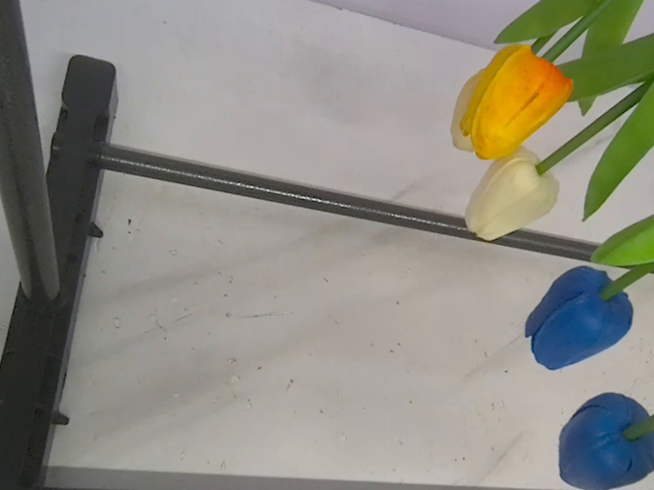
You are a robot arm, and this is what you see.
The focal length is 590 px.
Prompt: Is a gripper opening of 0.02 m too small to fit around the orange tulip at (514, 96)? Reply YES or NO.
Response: YES

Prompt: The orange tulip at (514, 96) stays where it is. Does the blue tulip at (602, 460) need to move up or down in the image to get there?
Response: up

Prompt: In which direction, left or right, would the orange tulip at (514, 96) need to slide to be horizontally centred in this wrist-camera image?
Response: left

